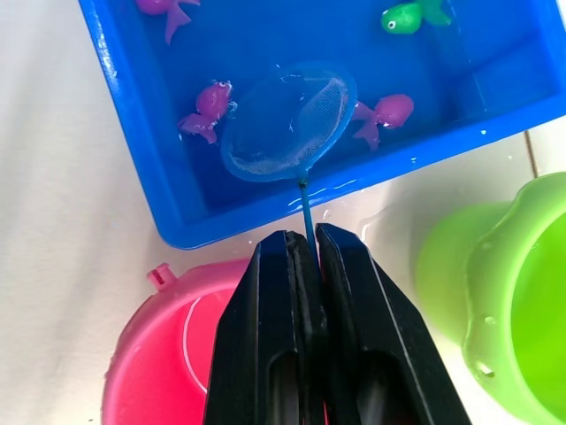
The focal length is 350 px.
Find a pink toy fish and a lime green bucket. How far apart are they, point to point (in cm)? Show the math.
Pink toy fish: pixel (393, 110), depth ≈ 20.9 cm
Lime green bucket: pixel (492, 265), depth ≈ 14.5 cm
Offset across the image ≈ 8.6 cm
Depth offset = 20.9 - 14.5 = 6.4 cm
Straight-line distance = sqrt(offset across the image^2 + depth offset^2) = sqrt(8.6^2 + 6.4^2) = 10.7 cm
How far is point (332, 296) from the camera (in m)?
0.069
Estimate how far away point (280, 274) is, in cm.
7.0
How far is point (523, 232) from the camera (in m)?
0.140
